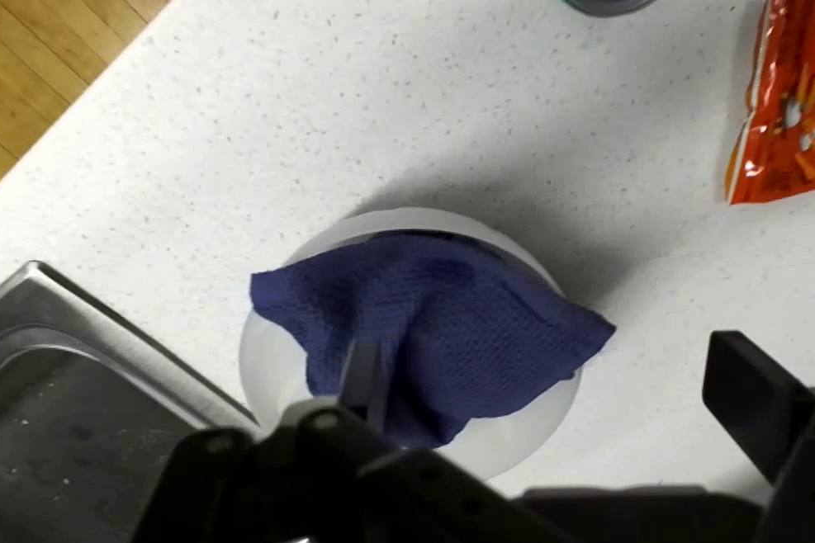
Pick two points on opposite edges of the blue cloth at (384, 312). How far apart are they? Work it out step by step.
Physical size ≈ 16.4 cm
Opposite edges: (298, 262), (533, 398)
Size in the image = √((533 - 298)² + (398 - 262)²) = 272 px
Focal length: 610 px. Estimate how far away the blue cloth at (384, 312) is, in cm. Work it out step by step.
Depth = focal length × physical size / size in the image = 610 × 16.4 / 272 = 36.8 cm
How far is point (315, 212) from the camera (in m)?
0.38
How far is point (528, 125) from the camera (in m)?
0.35
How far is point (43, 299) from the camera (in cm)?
40.8
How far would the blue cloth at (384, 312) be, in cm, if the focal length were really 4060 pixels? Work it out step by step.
Depth = focal length × physical size / size in the image = 4060 × 16.4 / 272 = 244.8 cm
